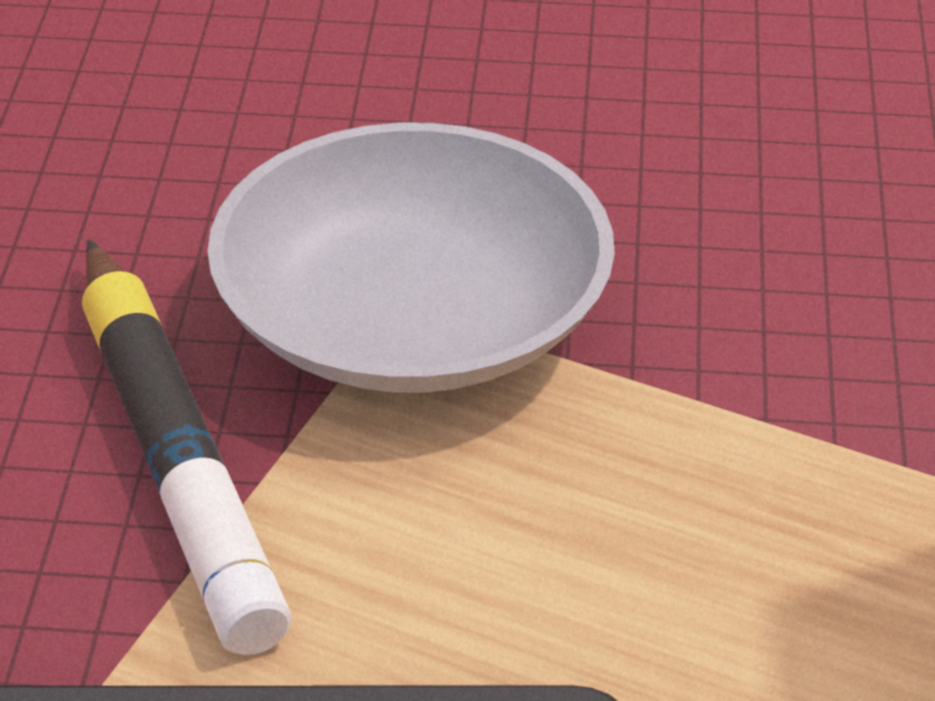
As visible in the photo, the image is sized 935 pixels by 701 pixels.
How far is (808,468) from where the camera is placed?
1.473ft

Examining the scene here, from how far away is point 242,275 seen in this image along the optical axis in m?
0.473

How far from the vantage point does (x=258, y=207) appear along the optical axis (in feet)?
1.593

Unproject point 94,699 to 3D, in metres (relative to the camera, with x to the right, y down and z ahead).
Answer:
(-0.064, 0.060, 0.393)

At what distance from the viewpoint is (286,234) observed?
489 millimetres

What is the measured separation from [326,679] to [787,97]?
0.678ft

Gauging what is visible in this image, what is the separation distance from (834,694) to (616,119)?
17.7 centimetres

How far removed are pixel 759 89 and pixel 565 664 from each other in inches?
7.39

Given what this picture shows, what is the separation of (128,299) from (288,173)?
0.160 ft

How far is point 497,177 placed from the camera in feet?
1.632

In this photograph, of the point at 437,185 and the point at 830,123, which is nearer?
the point at 437,185

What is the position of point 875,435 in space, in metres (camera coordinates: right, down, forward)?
(0.081, 0.017, 0.457)

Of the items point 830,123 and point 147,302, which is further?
point 830,123

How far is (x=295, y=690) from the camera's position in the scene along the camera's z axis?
395mm

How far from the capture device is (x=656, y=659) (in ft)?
1.351

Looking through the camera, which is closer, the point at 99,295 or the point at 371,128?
the point at 99,295

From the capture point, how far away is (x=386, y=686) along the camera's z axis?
0.396 metres
